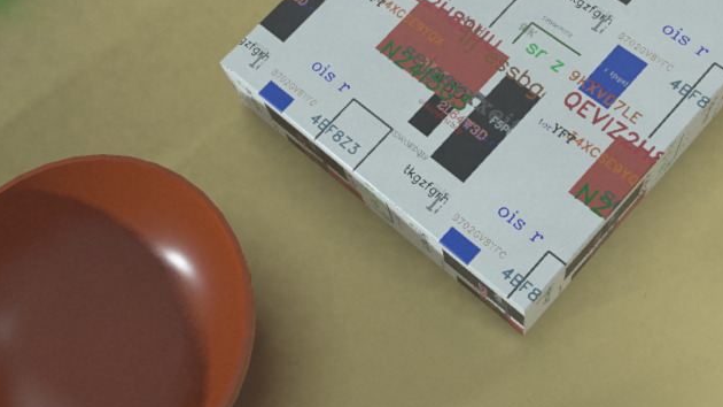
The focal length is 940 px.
> Does the box seen at x=505, y=76 or the spot at pixel x=186, y=127 sit farther from the camera?
the spot at pixel x=186, y=127
> Give the 3D distance separating the spot at pixel x=200, y=406 and the box seen at x=505, y=76. Round it.
0.22 m
> Please report the distance between the lens and the bowl seen at x=80, y=325. Round it.
0.49 m
> Work out how far the spot at pixel x=682, y=252 is from the bowl seen at x=80, y=325. Round it.
0.31 m
> Find the distance between the spot at pixel x=257, y=35 and the camera. Round it.
0.49 m
> For this image, is the spot at pixel x=200, y=406 less than 0.2 m away from the camera? Answer yes or no.
no
